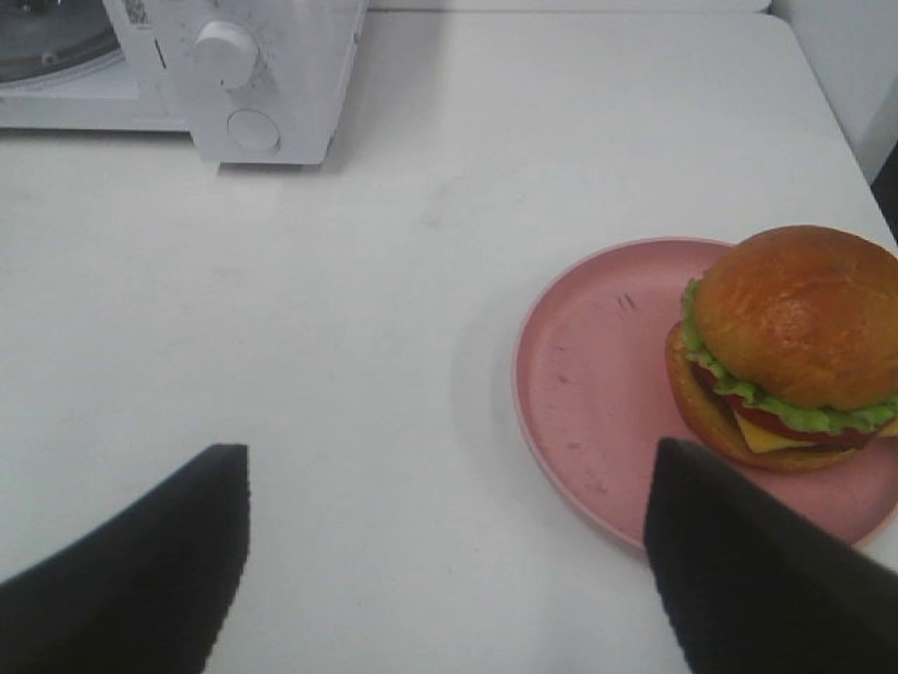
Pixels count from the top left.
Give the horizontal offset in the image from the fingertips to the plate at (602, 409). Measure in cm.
Right 9 cm.
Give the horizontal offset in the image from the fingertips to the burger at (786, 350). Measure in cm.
Right 14 cm.
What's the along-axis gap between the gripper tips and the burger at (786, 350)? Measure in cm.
16 cm.
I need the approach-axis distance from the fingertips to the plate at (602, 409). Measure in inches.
9 in.
